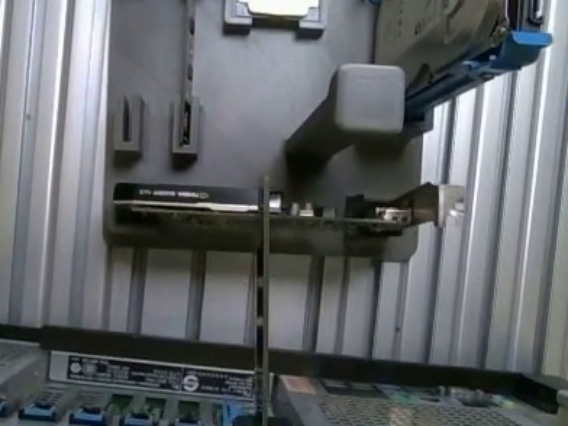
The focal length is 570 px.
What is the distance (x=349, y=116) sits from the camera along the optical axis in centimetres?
24.1

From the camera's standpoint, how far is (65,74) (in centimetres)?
36.6

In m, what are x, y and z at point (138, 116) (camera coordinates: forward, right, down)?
(0.352, -0.090, -0.060)

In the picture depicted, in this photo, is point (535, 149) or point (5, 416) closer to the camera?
point (5, 416)

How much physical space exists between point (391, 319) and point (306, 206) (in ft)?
0.414

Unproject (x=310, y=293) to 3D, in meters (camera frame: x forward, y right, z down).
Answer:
(0.383, 0.017, 0.054)

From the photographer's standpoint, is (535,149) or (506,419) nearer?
(506,419)

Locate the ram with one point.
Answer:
[265, 290]

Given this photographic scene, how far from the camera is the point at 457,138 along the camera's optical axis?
40.4 cm

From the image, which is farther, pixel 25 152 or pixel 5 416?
pixel 25 152

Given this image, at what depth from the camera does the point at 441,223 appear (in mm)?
266

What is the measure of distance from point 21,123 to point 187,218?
0.436ft

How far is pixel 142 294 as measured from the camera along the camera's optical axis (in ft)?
1.201

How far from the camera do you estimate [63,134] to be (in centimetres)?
36.4

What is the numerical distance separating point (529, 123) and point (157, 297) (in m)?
0.277

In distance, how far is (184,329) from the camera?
368mm

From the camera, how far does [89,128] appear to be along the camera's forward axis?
0.367 metres

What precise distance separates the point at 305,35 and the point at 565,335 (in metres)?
0.269
